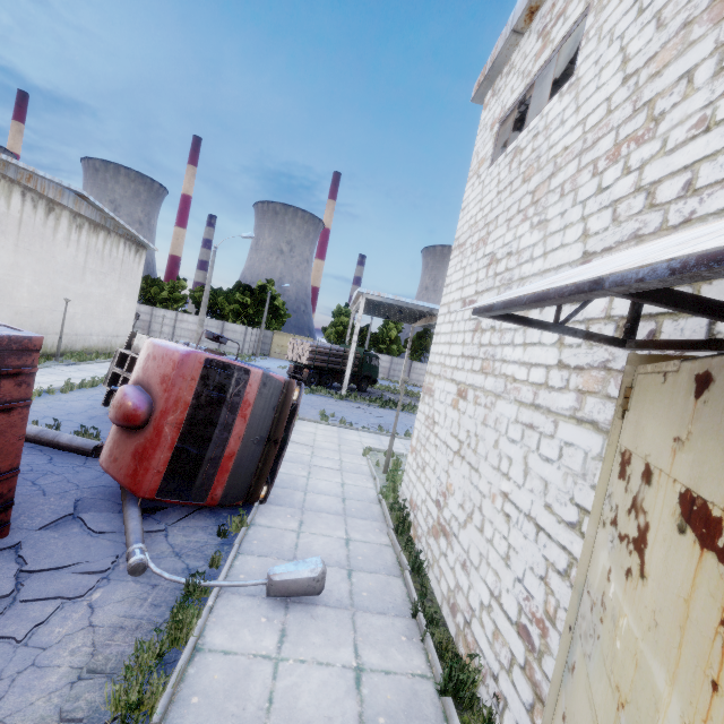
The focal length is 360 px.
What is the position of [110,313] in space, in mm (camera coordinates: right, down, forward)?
(-16731, -3196, 24062)

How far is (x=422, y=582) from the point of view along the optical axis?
253 inches

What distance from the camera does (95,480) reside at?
7781 millimetres

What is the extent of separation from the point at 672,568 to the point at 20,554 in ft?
24.2

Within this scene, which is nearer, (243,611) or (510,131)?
(243,611)

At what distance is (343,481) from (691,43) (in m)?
10.4

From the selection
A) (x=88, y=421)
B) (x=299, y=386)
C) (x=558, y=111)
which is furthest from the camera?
(x=88, y=421)

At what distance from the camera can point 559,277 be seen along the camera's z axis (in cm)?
248

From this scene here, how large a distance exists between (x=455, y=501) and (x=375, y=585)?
199cm

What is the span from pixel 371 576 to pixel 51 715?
172 inches

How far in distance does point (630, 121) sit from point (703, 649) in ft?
15.4

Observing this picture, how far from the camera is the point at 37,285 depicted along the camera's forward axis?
17891 millimetres

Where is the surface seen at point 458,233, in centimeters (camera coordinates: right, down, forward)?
(249, -330, 931)

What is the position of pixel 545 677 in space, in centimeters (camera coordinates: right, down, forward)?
(176, 302, 346)

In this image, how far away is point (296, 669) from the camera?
436cm

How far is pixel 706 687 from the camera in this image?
1343mm

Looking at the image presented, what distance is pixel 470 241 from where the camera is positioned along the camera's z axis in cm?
830

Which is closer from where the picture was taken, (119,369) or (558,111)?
(558,111)

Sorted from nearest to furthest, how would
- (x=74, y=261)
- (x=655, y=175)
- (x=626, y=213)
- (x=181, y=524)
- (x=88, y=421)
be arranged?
(x=655, y=175), (x=626, y=213), (x=181, y=524), (x=88, y=421), (x=74, y=261)

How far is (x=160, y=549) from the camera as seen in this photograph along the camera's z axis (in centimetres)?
600

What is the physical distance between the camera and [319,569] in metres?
5.44

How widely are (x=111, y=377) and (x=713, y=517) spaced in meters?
14.8

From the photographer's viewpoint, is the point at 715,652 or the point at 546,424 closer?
the point at 715,652
